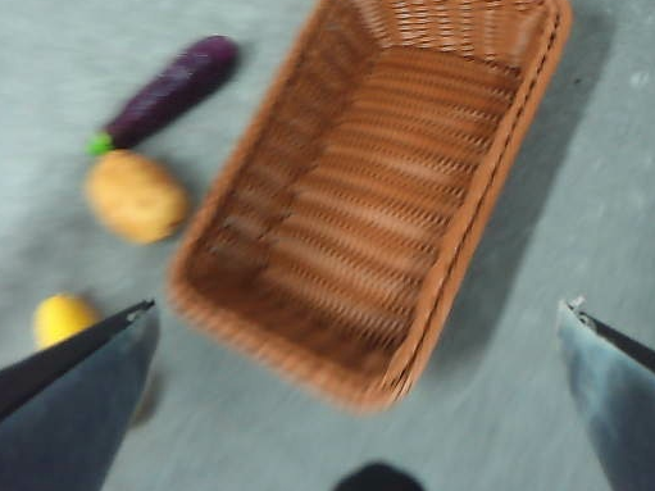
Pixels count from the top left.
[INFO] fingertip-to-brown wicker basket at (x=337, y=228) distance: 292 millimeters
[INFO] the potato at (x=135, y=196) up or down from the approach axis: down
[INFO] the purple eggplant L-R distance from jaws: left by 153 millimeters
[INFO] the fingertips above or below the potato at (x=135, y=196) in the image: below
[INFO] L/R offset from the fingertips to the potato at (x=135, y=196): left by 182 millimeters
